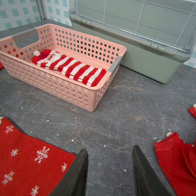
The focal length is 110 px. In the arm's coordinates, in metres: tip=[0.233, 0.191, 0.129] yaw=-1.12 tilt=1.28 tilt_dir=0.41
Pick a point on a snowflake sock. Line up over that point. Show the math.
Snowflake sock: pixel (10, 157)
Going straight down, the gripper lands at: (100, 186)
Gap right in the image ≈ -0.154 m
Gap up in the image ≈ 0.031 m
Image right, in the arm's axes = (cos(yaw), sin(yaw)) = (cos(-1.12), sin(-1.12)) = (0.436, -0.900)
Image up, in the arm's axes = (-sin(yaw), cos(yaw)) = (0.900, 0.436)
Move = gap right × image right + gap up × image up = -0.154 × (0.436, -0.900) + 0.031 × (0.900, 0.436) = (-0.039, 0.152) m
New position = tip + move = (0.233, 0.191) + (-0.039, 0.152) = (0.194, 0.343) m
Length of the move = √((-0.039)² + 0.152²) = 0.157 m
Lined up before the move (within 0.02 m)? 0.157 ≥ 0.02, so no
